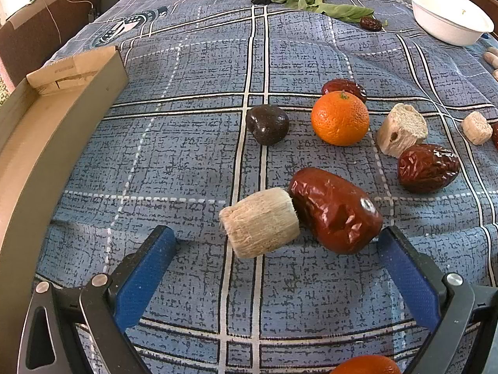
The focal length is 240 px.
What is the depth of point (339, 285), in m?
0.096
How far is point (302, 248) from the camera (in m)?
0.108
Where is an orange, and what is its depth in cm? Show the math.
Pixel: (340, 119)
Edge pixels: (340, 90), (340, 145)
Span in the image = 145 − 90 = 55 px
Physical span ≈ 3.2 cm
Distance = focal length × physical span ÷ span in the image = 240 × 3.2 ÷ 55 = 14.0 cm
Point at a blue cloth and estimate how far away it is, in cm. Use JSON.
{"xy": [229, 329], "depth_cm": 8.4}
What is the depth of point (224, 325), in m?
0.085
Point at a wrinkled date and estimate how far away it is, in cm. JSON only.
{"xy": [338, 211], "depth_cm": 9.3}
